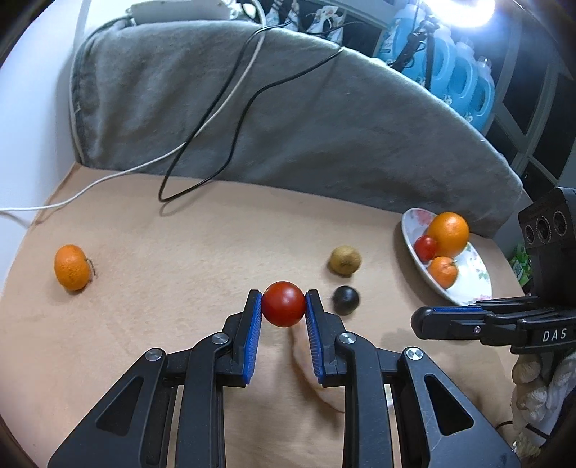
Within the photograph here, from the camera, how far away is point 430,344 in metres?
0.167

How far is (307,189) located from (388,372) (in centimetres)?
24.5

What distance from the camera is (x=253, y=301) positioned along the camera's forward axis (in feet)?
0.356

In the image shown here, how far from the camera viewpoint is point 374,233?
0.264 metres

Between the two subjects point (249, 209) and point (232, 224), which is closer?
point (232, 224)

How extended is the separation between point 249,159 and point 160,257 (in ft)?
0.489

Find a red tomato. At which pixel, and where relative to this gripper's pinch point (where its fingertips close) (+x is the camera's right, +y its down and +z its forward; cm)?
(283,304), offset (0.0, 0.0, -1.5)

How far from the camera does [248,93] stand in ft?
0.614

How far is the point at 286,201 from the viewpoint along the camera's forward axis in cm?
26.0

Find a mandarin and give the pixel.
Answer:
(72, 266)

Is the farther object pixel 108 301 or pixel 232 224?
pixel 232 224

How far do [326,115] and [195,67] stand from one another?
14.7 cm

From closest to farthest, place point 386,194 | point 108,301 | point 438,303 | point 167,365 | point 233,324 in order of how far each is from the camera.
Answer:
point 167,365 → point 233,324 → point 108,301 → point 438,303 → point 386,194

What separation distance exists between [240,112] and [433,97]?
0.235 meters

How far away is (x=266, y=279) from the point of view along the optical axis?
180 millimetres

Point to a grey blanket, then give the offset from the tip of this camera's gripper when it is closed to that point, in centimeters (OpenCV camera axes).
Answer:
(255, 109), offset (-3.0, -17.0, 7.2)

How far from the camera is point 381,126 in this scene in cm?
21.7

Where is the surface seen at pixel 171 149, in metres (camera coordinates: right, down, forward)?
(-0.134, -0.106, 0.223)

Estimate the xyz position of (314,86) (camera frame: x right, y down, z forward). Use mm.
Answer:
(31, -155, 185)

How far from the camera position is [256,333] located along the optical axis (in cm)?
9.4

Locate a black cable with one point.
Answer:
(203, 181)

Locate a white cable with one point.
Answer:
(109, 177)
